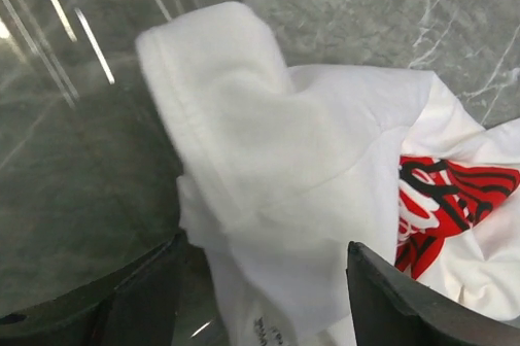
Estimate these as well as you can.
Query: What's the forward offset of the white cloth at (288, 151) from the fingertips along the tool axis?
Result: approximately 0.030 metres
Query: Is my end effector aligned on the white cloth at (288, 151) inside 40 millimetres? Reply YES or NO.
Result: YES
